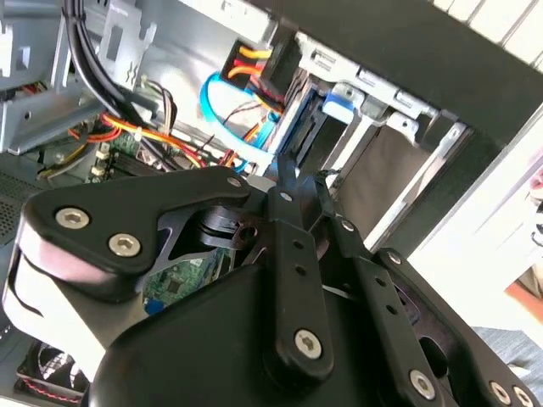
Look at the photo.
### I want to know how far the point at (x=287, y=18) is from the camera. Answer in millimetres. Digits only.
148

### Which has the larger depth value, the point at (x=299, y=298) or the point at (x=51, y=184)?
point at (x=51, y=184)

### Could you figure out which of the point at (x=105, y=41) and the point at (x=279, y=24) is farther away?
point at (x=105, y=41)

### Camera-to-point at (x=483, y=27) range (millimetres)? Digits only.
297

### Camera distance of the point at (x=102, y=263) (millimetres)? Digits only.
65

### I'd like to know the distance between the point at (x=51, y=184) and the point at (x=299, y=298). Answer in millimetres. Digits only.
373

